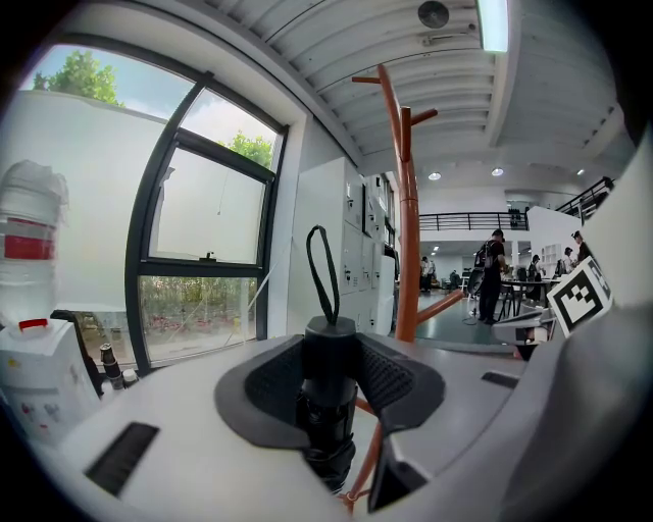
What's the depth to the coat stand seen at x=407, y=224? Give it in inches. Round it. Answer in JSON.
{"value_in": 9}
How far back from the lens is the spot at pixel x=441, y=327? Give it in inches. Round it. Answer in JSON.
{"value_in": 76}
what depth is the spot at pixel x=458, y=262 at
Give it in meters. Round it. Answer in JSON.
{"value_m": 5.34}
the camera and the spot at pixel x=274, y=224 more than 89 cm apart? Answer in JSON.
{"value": true}
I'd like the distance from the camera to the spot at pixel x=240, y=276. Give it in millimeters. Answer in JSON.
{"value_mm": 1078}
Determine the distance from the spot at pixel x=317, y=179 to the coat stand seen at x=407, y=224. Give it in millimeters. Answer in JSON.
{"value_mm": 960}
